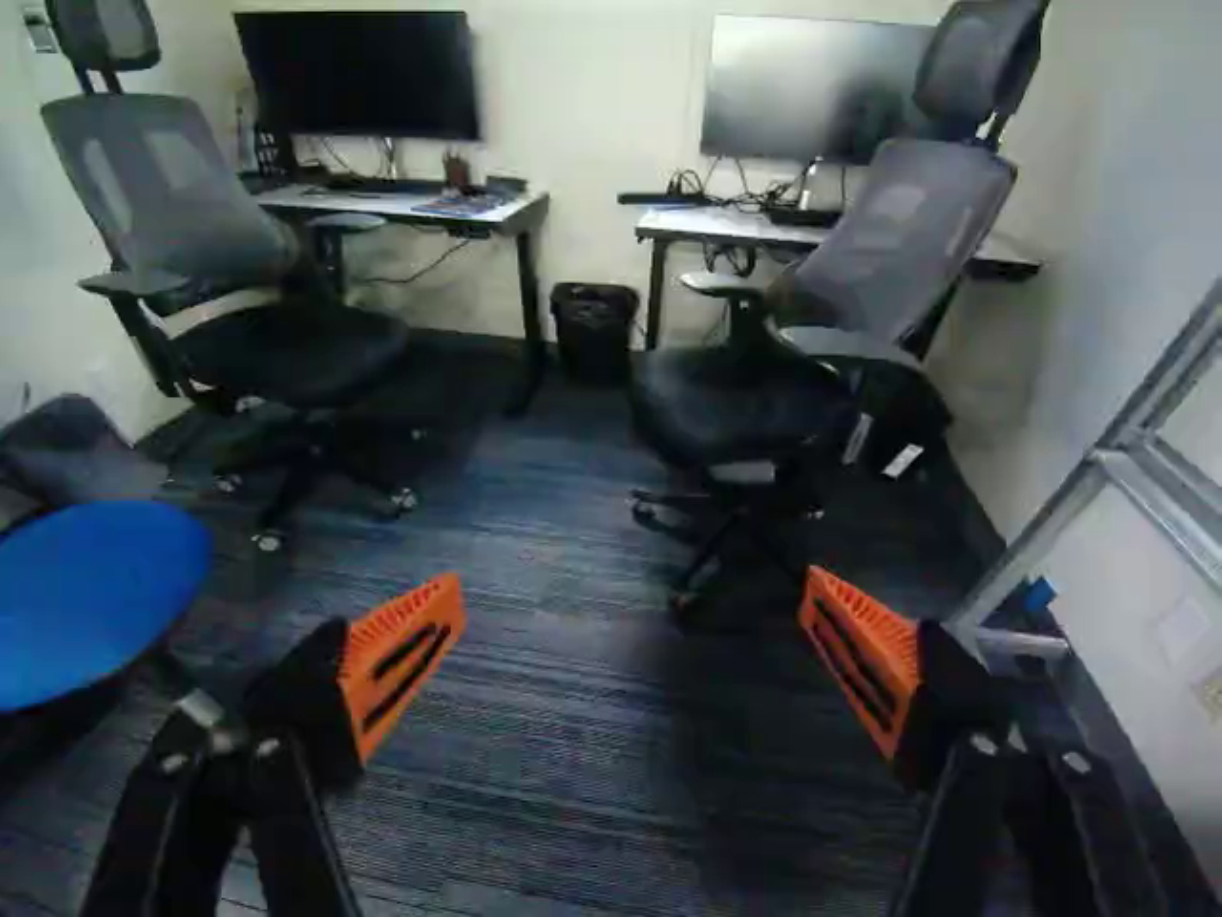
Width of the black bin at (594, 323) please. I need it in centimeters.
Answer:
About 32.6 cm.
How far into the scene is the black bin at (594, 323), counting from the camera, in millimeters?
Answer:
Close to 1932 mm.
